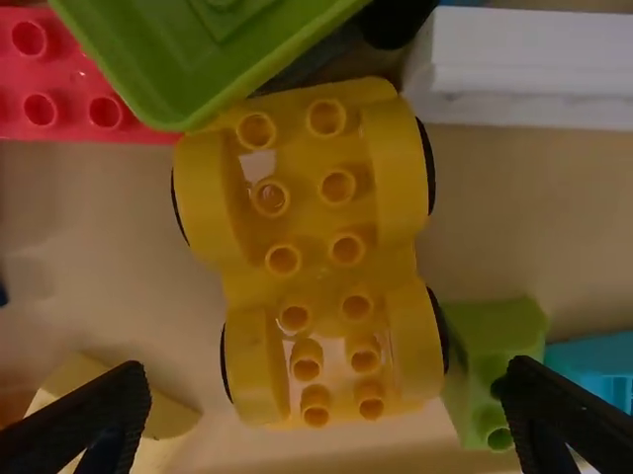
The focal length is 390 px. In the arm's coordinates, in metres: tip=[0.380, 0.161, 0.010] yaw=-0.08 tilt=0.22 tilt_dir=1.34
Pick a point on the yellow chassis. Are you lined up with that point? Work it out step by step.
Yellow chassis: at (322, 262)
Going straight down, the gripper lands at: (325, 359)
Offset right in the picture ≈ 0.000 m
Offset up in the picture ≈ 0.028 m
Picture right, in the arm's axes = (cos(yaw), sin(yaw)) = (cos(-0.08), sin(-0.08)) = (0.997, -0.080)
Picture up, in the arm's axes = (-sin(yaw), cos(yaw)) = (0.080, 0.997)
Move = offset right * picture right + offset up * picture up = 0.000 * (0.997, -0.080) + 0.028 * (0.080, 0.997) = (0.002, 0.028) m
Goal = tip + move = (0.380, 0.161) + (0.002, 0.028) = (0.382, 0.189) m
Length of the move = sqrt(0.002^2 + 0.028^2) = 0.028 m
Lined up (within 0.02 m)? 0.028 >= 0.02, so no
